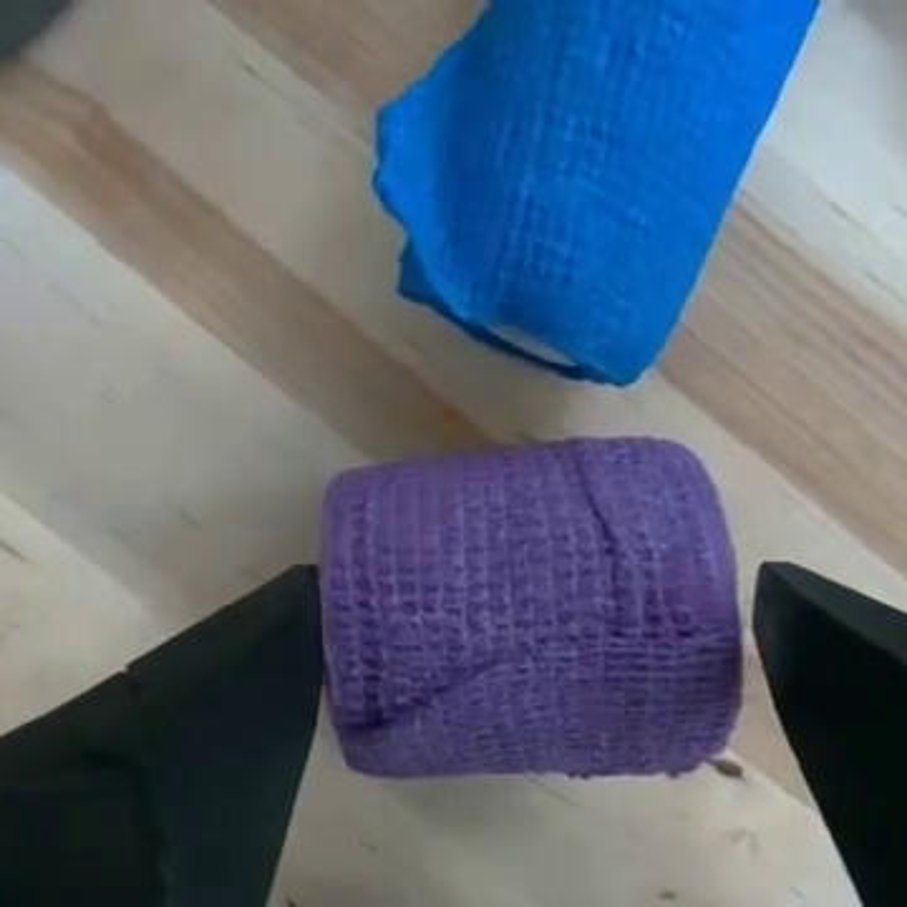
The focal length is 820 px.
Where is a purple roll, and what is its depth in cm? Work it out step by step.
Position in the image: (527, 570)
Edge pixels: (326, 624), (736, 600)
Span in pixels = √((736 - 326)² + (624 - 600)²) = 411 px
True span ≈ 5.0 cm
Distance from the camera = focal length · true span / span in pixels = 820 · 5.0 / 411 = 10.0 cm
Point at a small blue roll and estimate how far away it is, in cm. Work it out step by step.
Position in the image: (568, 142)
Edge pixels: (429, 73), (726, 205)
Span in pixels = √((726 - 429)² + (205 - 73)²) = 325 px
True span ≈ 4.4 cm
Distance from the camera = focal length · true span / span in pixels = 820 · 4.4 / 325 = 11.1 cm
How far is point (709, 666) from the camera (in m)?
0.100
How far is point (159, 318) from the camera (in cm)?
14.0
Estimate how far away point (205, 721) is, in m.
0.068
